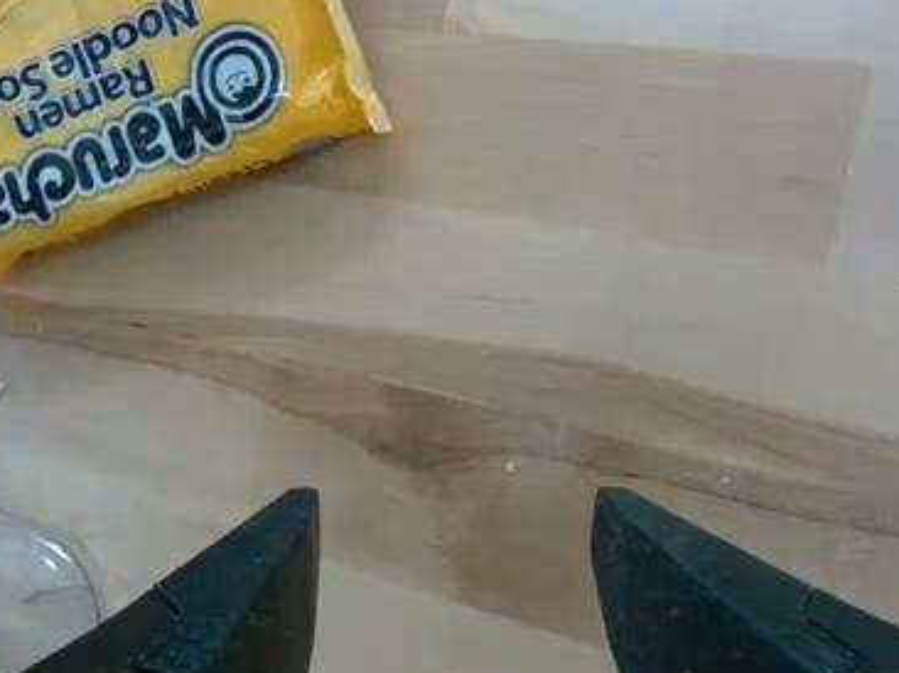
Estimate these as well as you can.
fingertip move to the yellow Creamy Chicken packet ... 0.092 m left; 0.058 m up; 0.111 m forward
